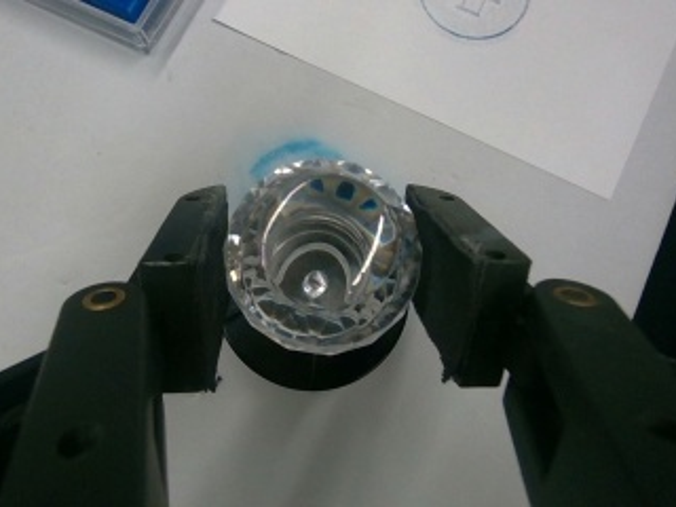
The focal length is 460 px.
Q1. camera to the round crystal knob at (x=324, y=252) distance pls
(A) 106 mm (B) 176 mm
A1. (A)

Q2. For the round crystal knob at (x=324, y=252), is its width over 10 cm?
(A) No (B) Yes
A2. (A)

